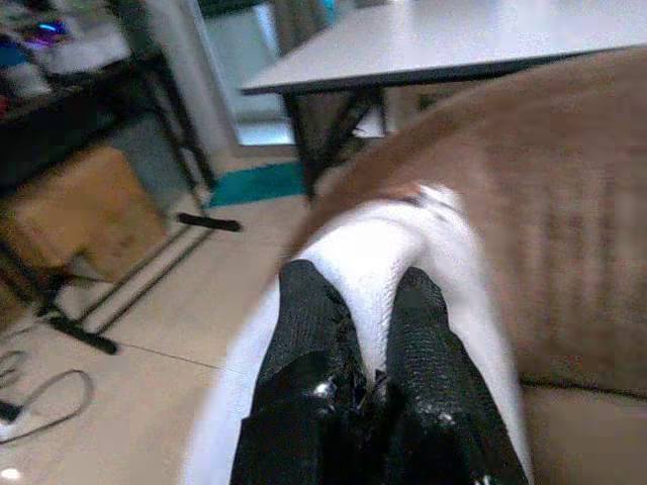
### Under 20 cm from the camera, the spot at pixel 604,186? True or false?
False

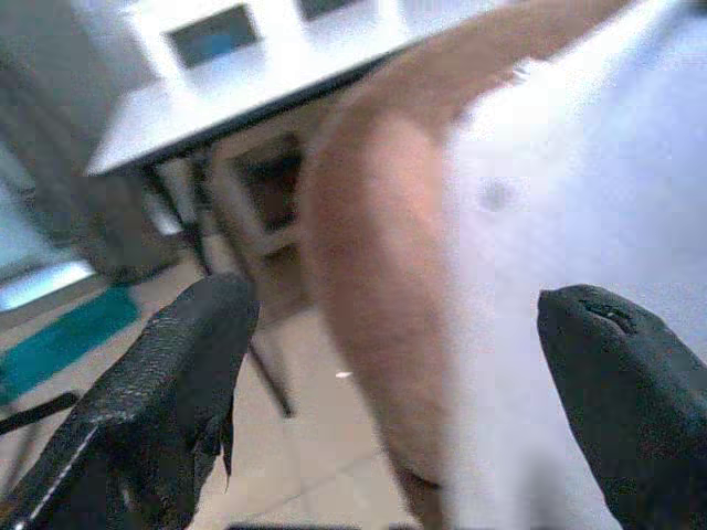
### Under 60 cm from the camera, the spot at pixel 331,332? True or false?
True

